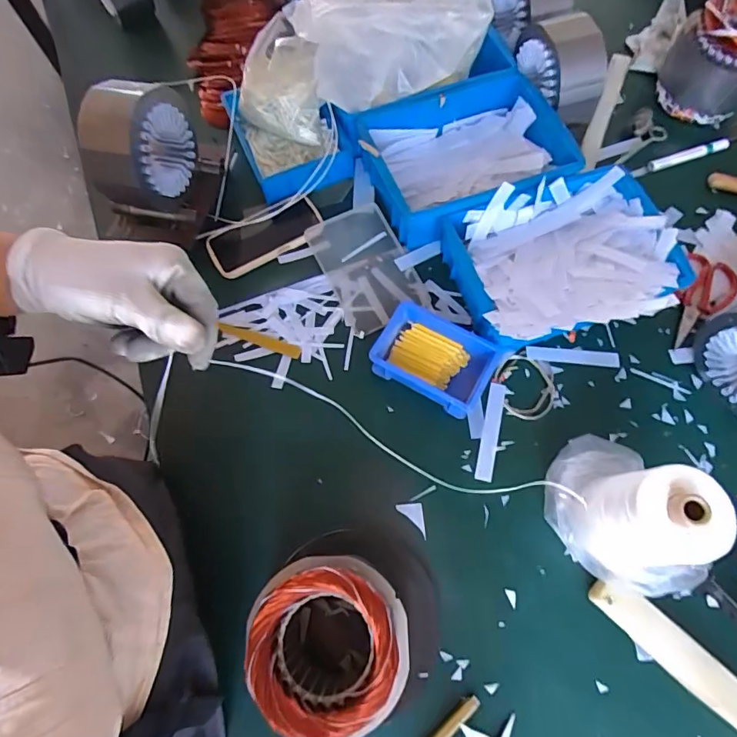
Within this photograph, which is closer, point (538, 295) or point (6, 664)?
point (6, 664)

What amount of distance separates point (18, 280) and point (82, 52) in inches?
48.86

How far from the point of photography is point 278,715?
403mm

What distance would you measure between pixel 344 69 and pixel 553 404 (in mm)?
547

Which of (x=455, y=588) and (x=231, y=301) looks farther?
(x=231, y=301)

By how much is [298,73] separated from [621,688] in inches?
34.29

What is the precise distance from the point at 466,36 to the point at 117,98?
1.475 ft

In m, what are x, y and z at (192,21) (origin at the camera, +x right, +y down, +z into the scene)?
(-0.369, -0.730, 1.004)

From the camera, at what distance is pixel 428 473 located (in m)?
0.604

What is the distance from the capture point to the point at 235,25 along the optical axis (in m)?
0.886

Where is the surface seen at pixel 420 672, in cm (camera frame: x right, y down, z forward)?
(5.6, 33.0, 51.9)

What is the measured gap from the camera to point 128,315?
0.307 metres

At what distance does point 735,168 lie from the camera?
2.561 feet

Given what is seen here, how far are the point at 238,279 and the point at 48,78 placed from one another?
2121 millimetres

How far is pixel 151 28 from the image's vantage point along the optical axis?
910 millimetres

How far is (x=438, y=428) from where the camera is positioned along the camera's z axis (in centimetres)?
62.9

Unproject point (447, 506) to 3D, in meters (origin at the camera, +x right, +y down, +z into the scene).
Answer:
(0.098, 0.171, 0.593)

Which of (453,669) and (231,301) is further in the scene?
(231,301)

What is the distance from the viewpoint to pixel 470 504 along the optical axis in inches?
23.23

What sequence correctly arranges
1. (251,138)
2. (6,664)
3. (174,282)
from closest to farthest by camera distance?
(6,664)
(174,282)
(251,138)

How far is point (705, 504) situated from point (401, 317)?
385mm

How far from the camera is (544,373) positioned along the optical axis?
0.653m

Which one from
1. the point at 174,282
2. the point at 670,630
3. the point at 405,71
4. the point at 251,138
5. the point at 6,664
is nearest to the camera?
the point at 6,664
